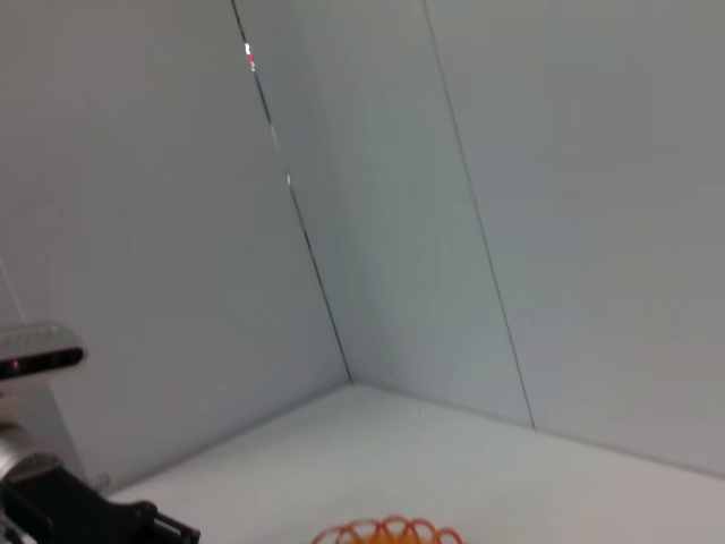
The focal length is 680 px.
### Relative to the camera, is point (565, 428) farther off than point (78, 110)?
No.

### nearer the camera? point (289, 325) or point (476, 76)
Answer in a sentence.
Checking point (289, 325) against point (476, 76), the one with less depth is point (476, 76).

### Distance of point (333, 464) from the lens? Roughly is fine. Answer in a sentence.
In this image, the depth of point (333, 464) is roughly 81 cm.

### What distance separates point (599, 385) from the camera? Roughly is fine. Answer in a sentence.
The distance from the camera to point (599, 385) comes out to 64 cm.

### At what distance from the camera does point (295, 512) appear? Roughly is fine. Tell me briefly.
Point (295, 512) has a depth from the camera of 72 cm.

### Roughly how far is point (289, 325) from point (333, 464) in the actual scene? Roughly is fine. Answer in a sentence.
In the real scene, point (289, 325) and point (333, 464) are separated by 30 cm, point to point.

